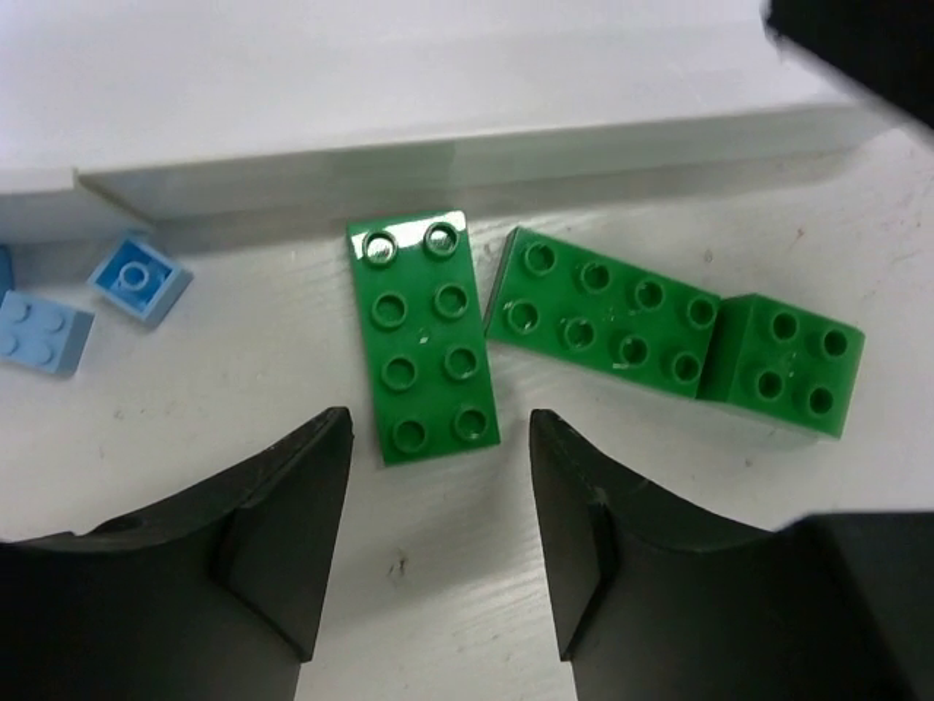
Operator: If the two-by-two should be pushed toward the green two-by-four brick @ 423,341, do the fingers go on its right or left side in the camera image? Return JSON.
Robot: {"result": "right"}
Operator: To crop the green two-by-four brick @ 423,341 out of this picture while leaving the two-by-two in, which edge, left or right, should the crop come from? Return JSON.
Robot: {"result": "left"}
